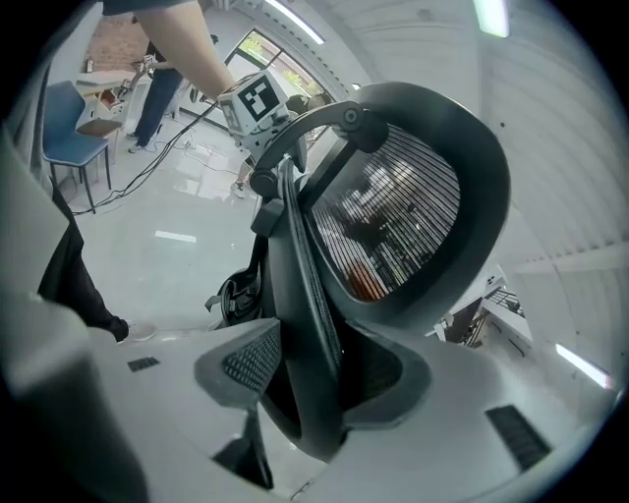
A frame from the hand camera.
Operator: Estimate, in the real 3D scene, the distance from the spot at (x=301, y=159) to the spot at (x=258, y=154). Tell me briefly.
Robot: About 88 mm.
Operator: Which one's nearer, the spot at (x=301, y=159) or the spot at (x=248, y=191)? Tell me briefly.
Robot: That's the spot at (x=301, y=159).
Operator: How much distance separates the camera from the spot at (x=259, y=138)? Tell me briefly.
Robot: Around 207 mm.
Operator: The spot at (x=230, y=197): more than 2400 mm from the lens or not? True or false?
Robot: False.
